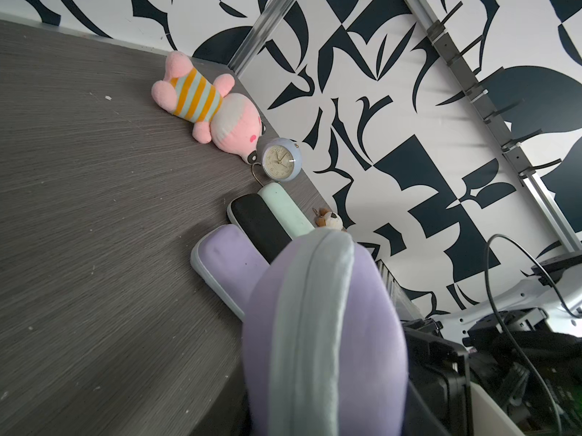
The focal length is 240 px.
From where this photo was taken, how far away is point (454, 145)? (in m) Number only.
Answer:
0.591
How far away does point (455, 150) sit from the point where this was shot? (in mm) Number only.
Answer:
594
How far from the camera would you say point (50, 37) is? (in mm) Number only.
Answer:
364
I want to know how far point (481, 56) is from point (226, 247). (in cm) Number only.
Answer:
66.3
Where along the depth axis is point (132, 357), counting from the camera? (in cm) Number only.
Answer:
25.5
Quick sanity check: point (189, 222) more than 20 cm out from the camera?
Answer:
yes
